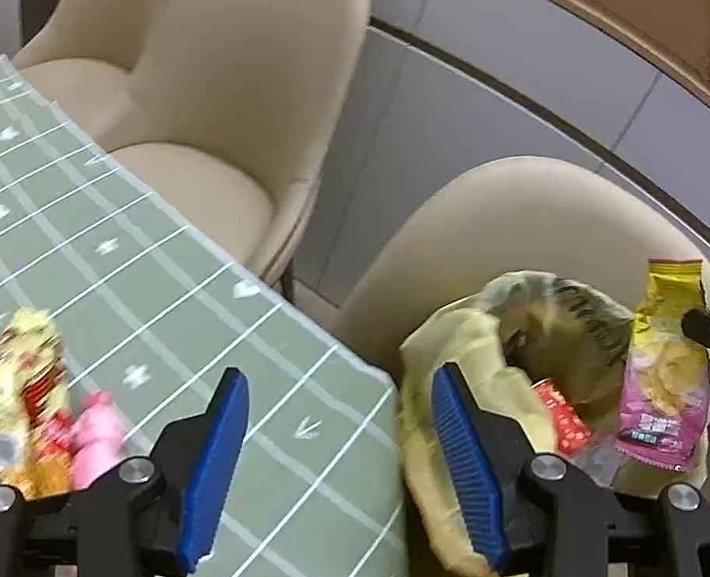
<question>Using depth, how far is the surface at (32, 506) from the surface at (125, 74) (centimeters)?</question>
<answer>Roughly 121.2 centimetres.</answer>
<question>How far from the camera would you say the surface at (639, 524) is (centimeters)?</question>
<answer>Estimated at 6.4 centimetres.</answer>
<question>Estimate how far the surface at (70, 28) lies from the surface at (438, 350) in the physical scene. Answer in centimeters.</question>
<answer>Approximately 125.3 centimetres.</answer>
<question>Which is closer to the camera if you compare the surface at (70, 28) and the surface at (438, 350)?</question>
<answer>The surface at (438, 350) is nearer the lens.</answer>
